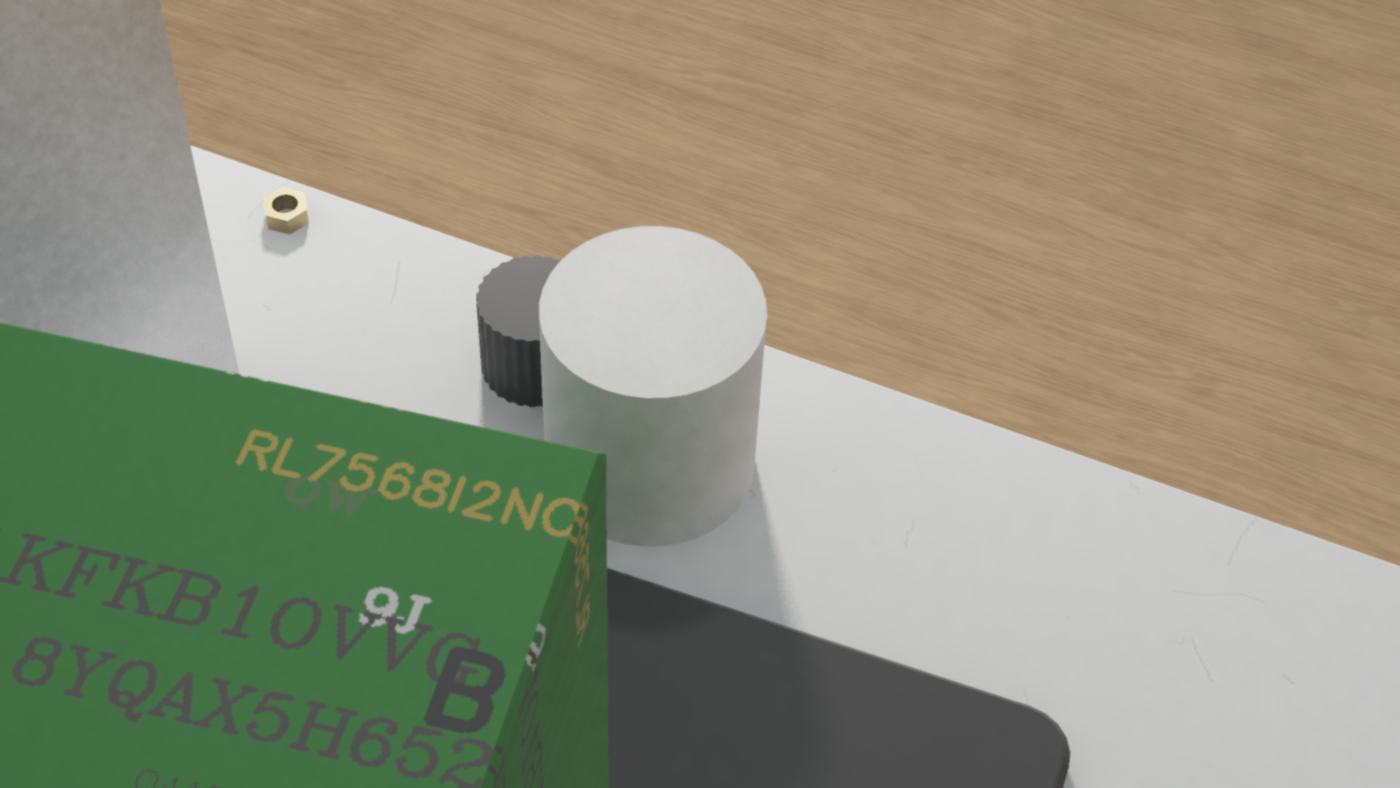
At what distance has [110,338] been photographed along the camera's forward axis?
1.410 ft

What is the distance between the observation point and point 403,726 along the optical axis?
0.241 metres

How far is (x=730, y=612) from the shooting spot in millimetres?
435

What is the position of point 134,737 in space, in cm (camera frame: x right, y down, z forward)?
(-6.3, 3.8, 23.9)

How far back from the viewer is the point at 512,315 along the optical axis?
46.4cm

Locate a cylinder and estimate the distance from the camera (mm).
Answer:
(656,376), 419 mm

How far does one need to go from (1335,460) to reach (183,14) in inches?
35.85

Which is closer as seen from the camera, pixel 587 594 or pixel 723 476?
pixel 587 594

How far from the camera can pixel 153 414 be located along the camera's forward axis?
0.877ft

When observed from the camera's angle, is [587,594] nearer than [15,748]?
No

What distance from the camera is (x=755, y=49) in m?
1.650

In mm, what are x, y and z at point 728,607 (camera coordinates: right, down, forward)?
(6, 43, 437)

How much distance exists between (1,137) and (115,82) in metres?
0.028

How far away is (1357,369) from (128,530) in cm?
131.5

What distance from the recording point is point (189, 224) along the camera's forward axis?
43.6 cm

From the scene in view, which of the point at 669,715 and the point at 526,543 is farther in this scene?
the point at 669,715

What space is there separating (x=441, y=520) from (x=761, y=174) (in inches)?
52.01

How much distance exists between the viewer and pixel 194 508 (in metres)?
0.259
